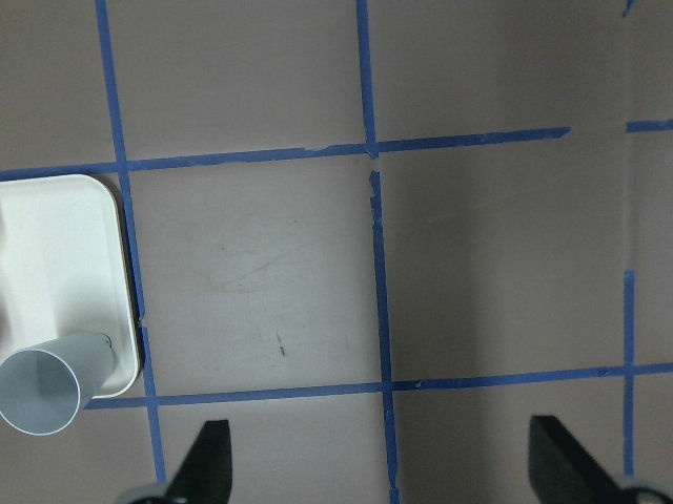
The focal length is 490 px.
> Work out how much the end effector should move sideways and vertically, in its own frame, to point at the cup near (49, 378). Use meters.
It's 0.290 meters left and 0.095 meters down in the gripper's frame.
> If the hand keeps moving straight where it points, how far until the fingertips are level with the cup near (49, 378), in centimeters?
The cup near (49, 378) is 29.1 centimeters ahead.
